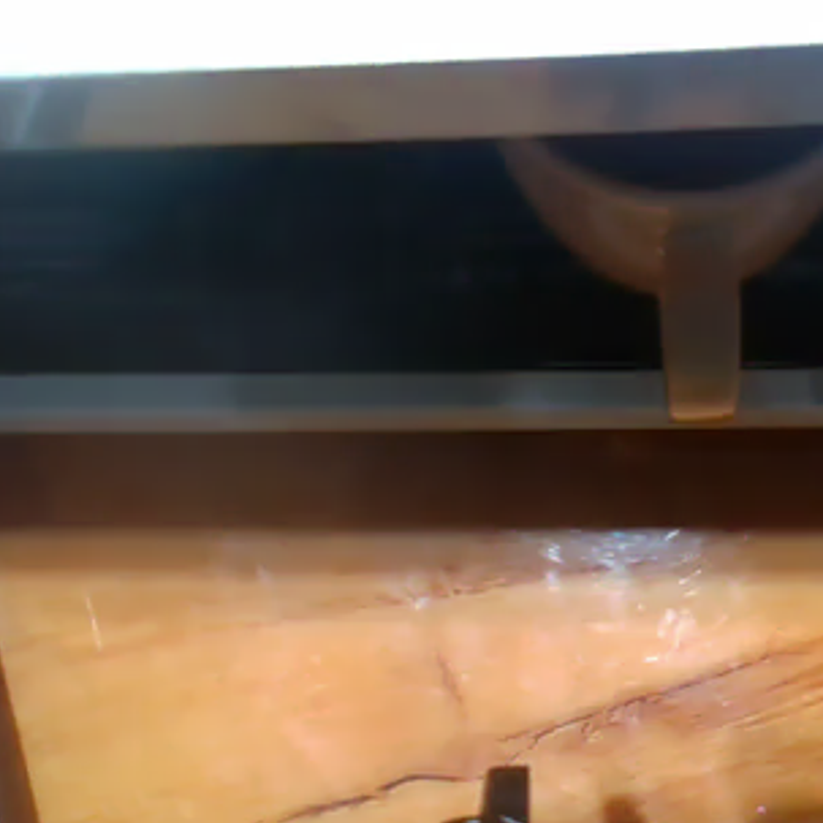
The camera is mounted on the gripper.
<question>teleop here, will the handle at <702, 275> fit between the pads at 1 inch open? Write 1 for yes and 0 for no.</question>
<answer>1</answer>
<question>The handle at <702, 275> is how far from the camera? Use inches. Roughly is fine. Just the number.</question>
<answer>9</answer>
